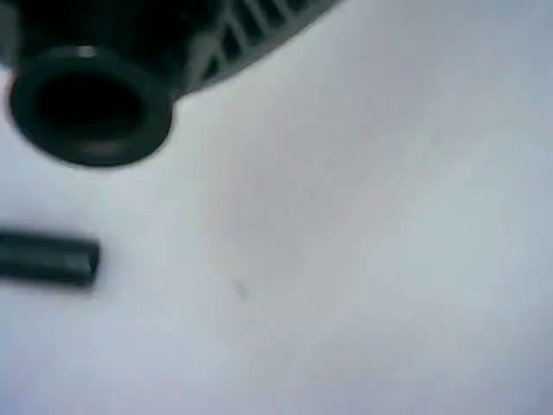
Pixel (87, 395) is less than 30 cm from camera, true? Answer yes or no.
Yes
At what distance from the camera does pixel (97, 293) appear (cm)? Answer in a sentence.
I'd say 25.7 cm.
Distance between pixel (87, 395) and pixel (97, 293) please
Measure in cm. Tell me briefly.
~6.0 cm
